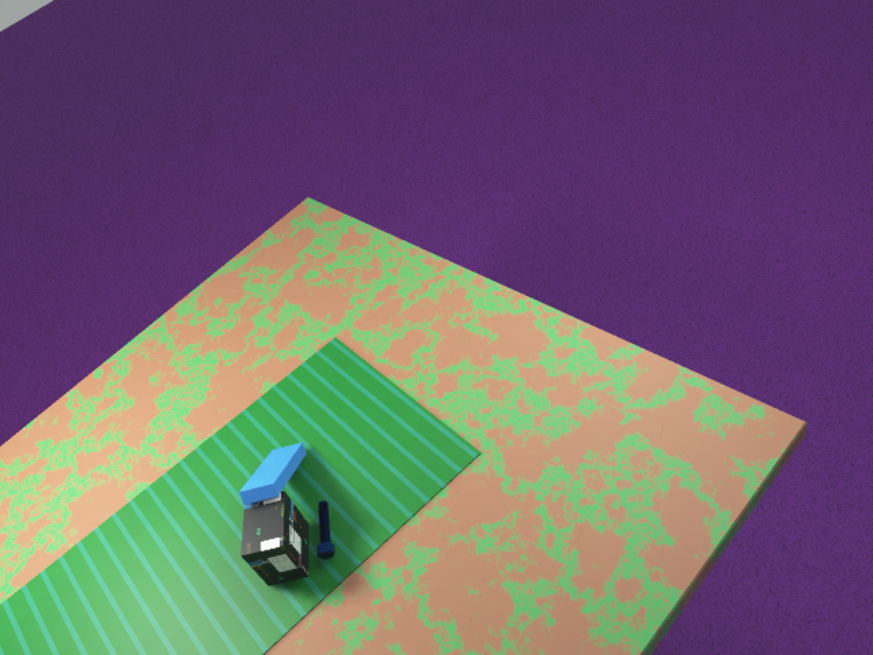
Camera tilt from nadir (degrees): 45
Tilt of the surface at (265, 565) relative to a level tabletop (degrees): 90
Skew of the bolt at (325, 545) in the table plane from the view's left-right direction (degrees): 81
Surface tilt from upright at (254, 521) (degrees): 90
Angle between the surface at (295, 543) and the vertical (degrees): 0
